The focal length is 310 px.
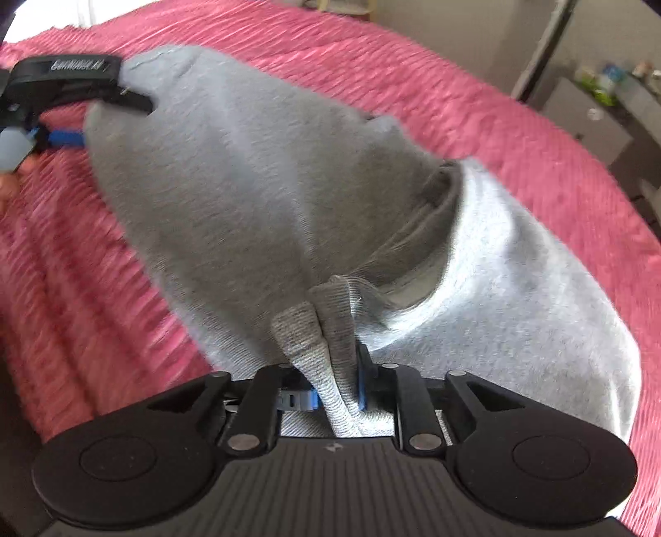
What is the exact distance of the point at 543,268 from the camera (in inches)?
8.20

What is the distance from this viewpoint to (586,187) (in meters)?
0.362

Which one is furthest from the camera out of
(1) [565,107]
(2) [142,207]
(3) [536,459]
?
(1) [565,107]

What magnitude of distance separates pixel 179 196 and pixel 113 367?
126 millimetres

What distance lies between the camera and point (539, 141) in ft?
1.276

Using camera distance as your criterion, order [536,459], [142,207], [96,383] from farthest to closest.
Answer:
[142,207], [96,383], [536,459]

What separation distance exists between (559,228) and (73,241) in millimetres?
492

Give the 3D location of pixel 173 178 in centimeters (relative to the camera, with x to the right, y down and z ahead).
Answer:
(-12.5, -7.7, 20.3)

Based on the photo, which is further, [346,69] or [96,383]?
[346,69]

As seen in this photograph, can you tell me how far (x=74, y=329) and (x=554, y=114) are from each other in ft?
5.062

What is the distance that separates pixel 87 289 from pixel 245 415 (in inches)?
7.41

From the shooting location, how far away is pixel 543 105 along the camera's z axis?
40.22 inches

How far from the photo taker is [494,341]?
0.180 metres

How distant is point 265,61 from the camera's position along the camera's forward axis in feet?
1.194

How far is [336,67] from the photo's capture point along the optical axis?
0.383 metres

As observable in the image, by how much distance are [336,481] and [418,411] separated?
3.0 centimetres

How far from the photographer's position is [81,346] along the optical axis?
150mm

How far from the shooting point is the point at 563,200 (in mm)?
330

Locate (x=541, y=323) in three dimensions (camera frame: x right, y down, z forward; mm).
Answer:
(149, 31, 191)

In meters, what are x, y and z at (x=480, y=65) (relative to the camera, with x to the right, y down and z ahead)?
(0.795, -1.204, 1.290)

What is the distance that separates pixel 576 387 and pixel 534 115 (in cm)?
50.9

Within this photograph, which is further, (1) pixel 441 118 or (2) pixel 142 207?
(1) pixel 441 118

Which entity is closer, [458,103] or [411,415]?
[411,415]
